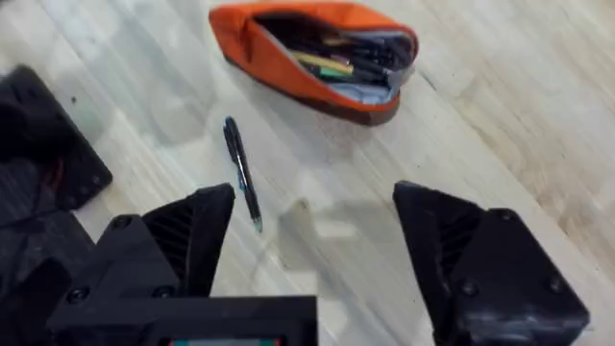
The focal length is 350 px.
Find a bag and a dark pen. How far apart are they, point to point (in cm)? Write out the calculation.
Bag: pixel (330, 52), depth ≈ 39.4 cm
Dark pen: pixel (232, 130), depth ≈ 43.1 cm
Offset across the image ≈ 14.5 cm
Depth offset = 43.1 - 39.4 = 3.7 cm
Distance = sqrt(offset across the image^2 + depth offset^2) = sqrt(14.5^2 + 3.7^2) = 15.0 cm
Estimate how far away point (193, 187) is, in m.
0.439
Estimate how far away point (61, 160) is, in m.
0.444
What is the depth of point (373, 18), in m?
0.351
